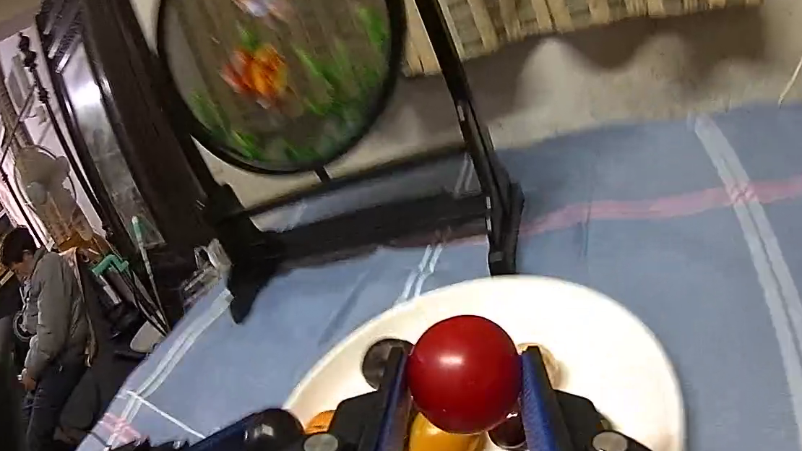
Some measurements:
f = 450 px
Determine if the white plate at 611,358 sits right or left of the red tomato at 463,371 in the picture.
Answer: right
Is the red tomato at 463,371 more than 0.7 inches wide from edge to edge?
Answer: yes
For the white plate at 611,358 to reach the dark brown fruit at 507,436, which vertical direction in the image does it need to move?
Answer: down
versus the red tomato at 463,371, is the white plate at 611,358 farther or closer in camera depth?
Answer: farther
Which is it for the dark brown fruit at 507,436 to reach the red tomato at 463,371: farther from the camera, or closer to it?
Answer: closer
